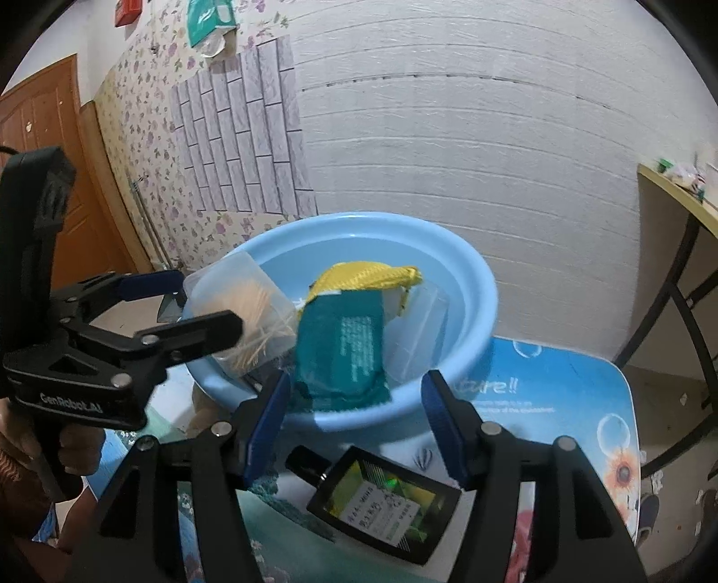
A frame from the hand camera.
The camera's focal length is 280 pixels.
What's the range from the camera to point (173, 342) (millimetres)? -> 94 mm
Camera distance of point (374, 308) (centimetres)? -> 17.0 cm
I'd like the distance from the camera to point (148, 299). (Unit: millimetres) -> 1434 mm
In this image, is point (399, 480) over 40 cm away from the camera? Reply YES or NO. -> NO
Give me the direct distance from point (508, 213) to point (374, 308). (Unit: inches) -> 23.4 in
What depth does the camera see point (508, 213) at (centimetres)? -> 58.2 cm
